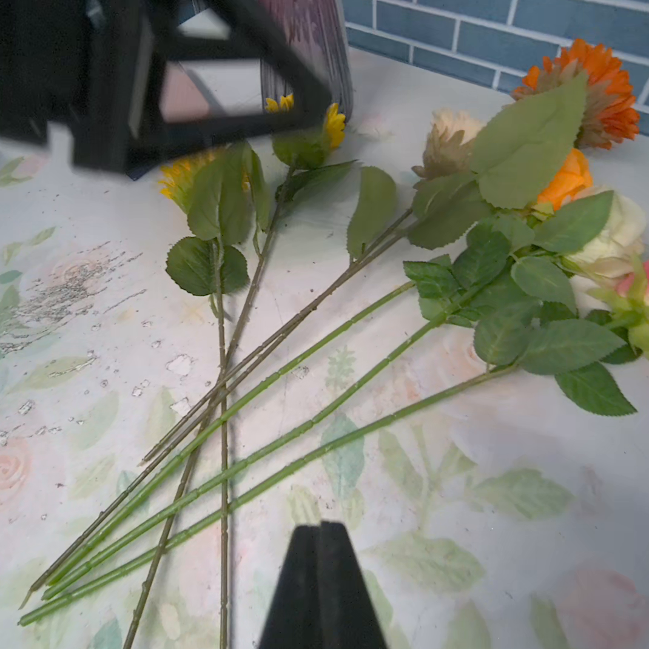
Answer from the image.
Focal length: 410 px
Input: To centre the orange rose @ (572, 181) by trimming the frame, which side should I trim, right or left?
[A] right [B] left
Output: B
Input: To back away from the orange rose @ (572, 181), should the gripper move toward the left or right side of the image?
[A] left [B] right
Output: A
